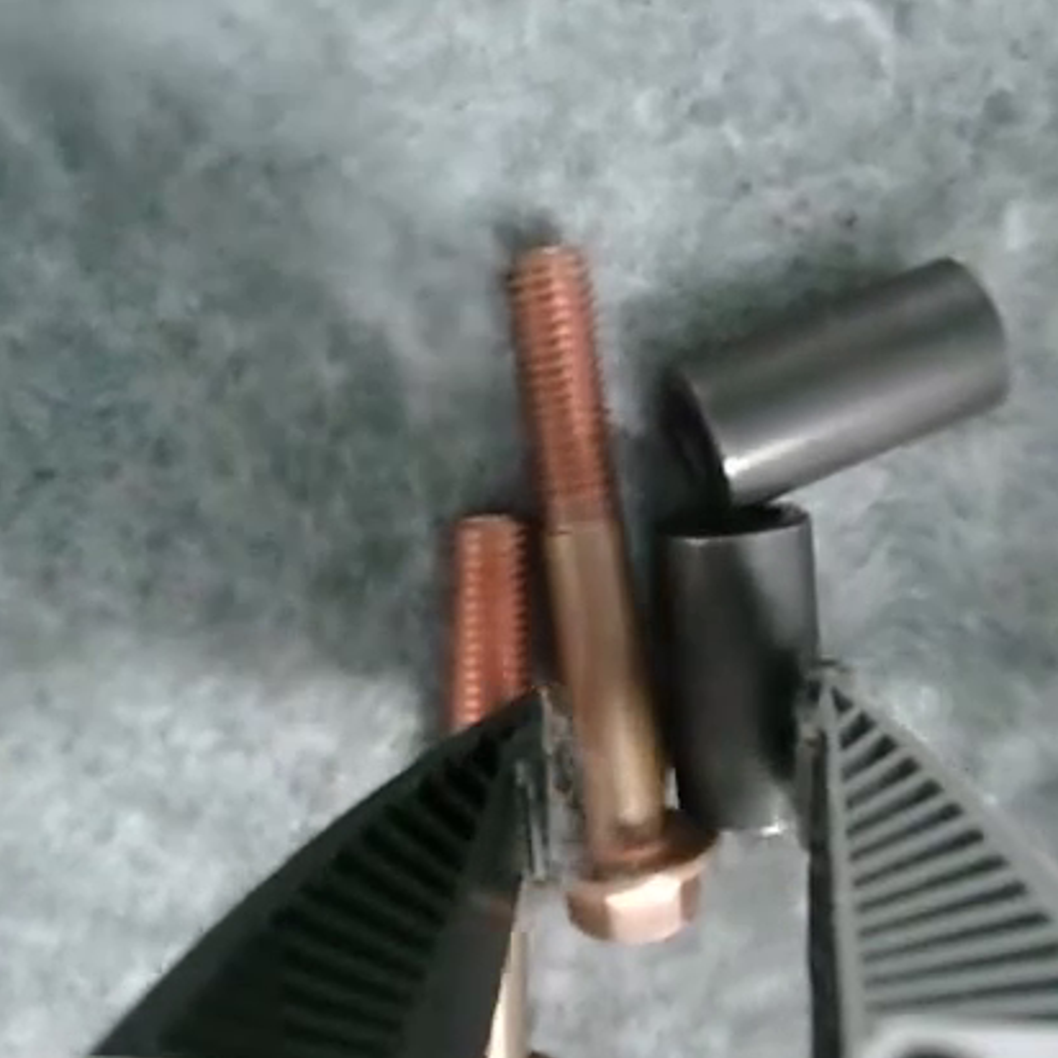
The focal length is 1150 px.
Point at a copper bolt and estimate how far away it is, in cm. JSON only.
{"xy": [584, 640], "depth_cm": 12.4}
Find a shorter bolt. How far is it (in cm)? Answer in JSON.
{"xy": [489, 620], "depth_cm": 12.5}
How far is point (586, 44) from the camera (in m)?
0.12
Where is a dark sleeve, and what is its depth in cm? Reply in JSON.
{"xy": [738, 671], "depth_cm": 12.1}
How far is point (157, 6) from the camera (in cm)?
11.3
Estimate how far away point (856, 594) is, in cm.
13.7
